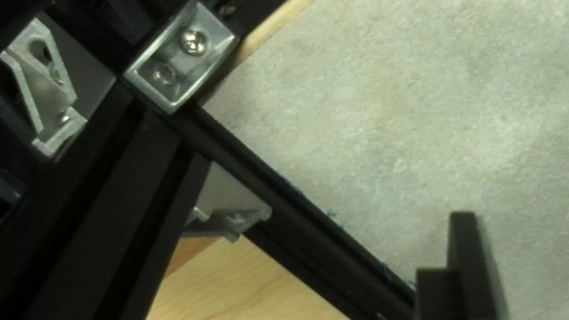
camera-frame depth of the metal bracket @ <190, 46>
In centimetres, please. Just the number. 23
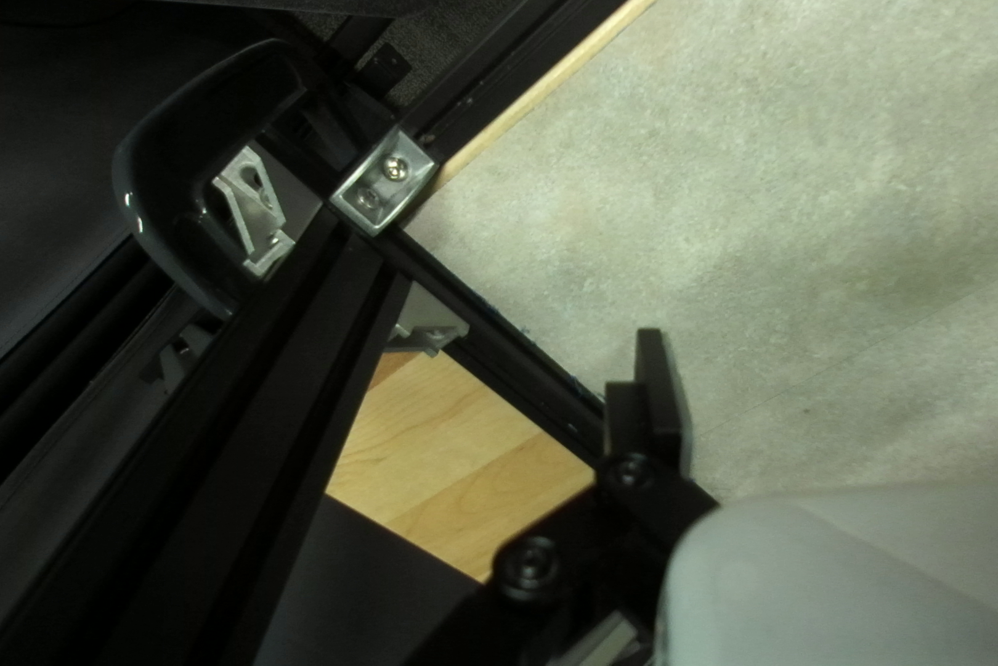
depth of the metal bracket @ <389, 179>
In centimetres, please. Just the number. 23
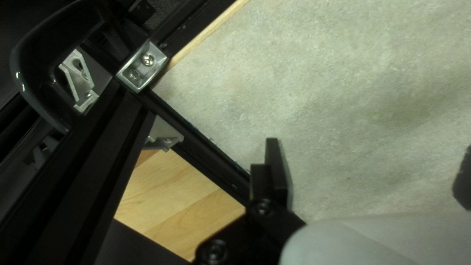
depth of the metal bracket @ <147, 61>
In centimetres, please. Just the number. 23
